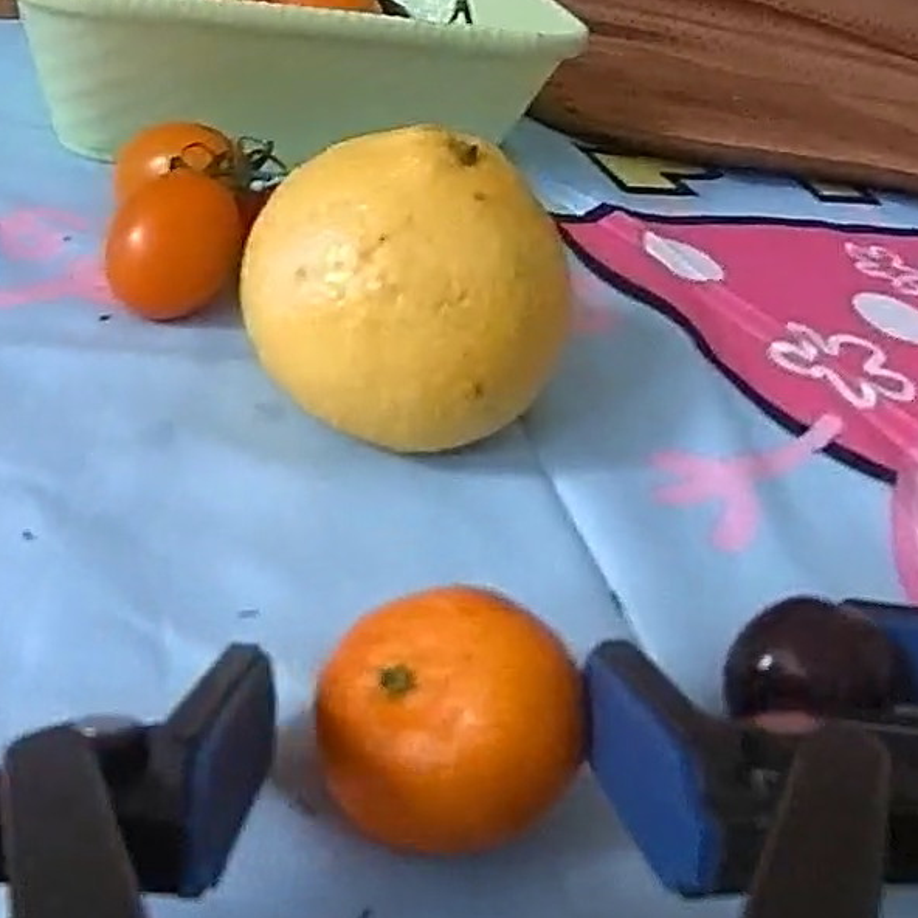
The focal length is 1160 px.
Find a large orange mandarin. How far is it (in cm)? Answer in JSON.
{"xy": [445, 710], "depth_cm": 14.2}
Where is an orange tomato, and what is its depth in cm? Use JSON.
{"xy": [179, 228], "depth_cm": 23.9}
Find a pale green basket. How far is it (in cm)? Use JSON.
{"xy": [247, 81], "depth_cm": 29.2}
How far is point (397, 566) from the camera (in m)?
0.202
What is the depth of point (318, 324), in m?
0.205
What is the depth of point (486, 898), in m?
0.153
